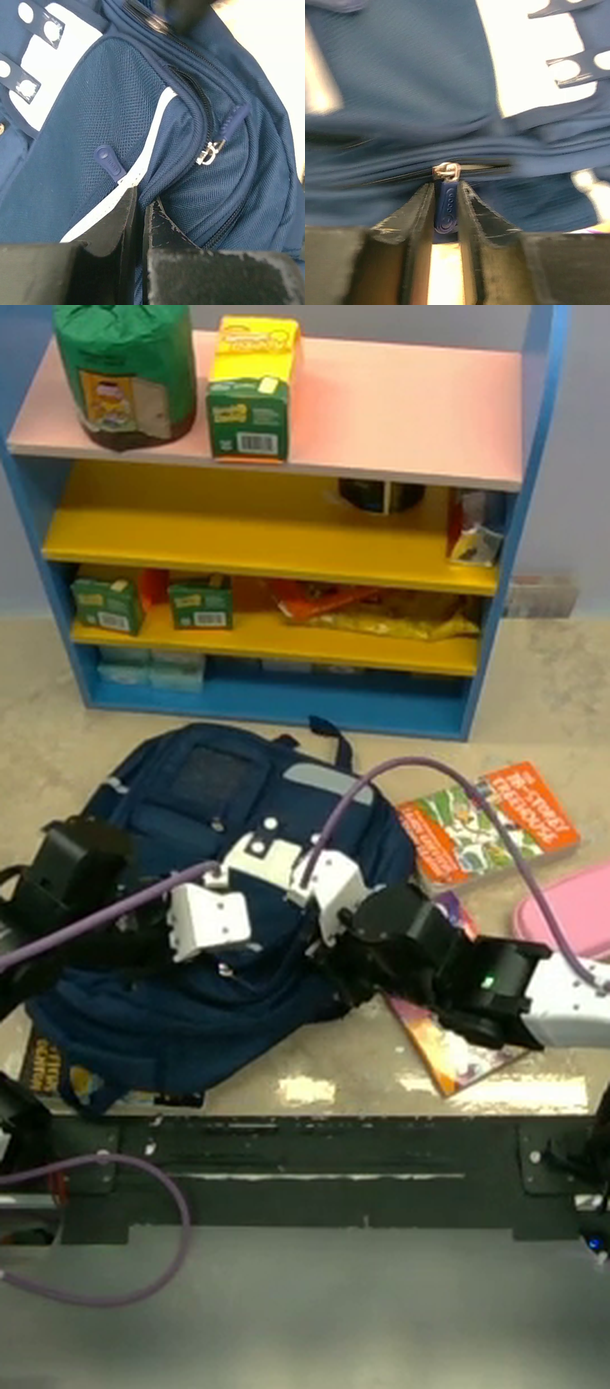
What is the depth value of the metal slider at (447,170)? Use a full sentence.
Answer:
Looking through the camera, the metal slider at (447,170) is about 0.146 metres away.
